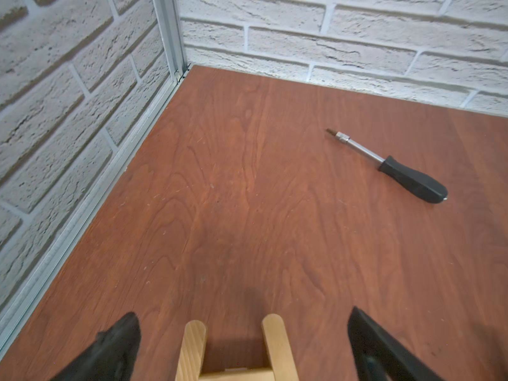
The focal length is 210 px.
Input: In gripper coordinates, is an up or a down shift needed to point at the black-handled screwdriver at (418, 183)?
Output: Down.
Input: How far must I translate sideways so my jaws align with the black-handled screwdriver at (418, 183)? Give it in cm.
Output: Right 23.6 centimeters.
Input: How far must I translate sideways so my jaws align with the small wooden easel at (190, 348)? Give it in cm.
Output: Left 4.5 centimeters.
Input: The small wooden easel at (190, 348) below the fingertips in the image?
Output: Yes.
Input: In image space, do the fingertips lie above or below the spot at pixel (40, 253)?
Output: Below.
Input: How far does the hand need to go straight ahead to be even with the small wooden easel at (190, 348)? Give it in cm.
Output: 4.0 centimeters.
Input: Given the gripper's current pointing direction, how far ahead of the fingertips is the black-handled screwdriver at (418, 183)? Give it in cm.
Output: 20.5 centimeters.
